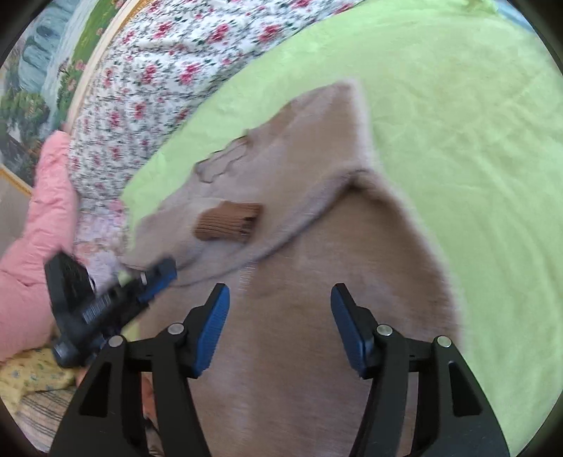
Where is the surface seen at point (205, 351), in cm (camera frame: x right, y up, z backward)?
(-2.9, -4.7, -7.3)

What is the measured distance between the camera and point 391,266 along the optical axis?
0.11 m

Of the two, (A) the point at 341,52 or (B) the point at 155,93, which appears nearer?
(A) the point at 341,52

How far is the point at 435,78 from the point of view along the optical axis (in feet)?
0.46

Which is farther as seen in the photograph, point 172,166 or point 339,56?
point 172,166

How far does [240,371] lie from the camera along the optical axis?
0.18 metres

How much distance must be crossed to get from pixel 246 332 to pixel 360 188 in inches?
6.66

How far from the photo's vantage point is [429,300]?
8.9cm

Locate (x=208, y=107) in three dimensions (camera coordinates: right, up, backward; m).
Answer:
(-0.161, 0.283, -0.417)

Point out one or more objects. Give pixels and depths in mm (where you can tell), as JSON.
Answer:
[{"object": "tan sweater", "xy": [316, 281], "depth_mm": 155}, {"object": "green bedsheet", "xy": [457, 140]}]

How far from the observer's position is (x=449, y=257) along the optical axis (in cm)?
9.7

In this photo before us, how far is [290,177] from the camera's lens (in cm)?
22.3

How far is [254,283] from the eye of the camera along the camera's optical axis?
212 mm

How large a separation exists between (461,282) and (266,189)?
0.21m

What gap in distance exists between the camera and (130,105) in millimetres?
373

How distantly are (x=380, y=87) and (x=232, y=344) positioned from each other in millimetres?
334

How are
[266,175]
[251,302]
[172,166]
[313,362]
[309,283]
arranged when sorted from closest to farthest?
[313,362]
[309,283]
[251,302]
[266,175]
[172,166]

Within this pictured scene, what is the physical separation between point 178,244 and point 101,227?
60.4 cm
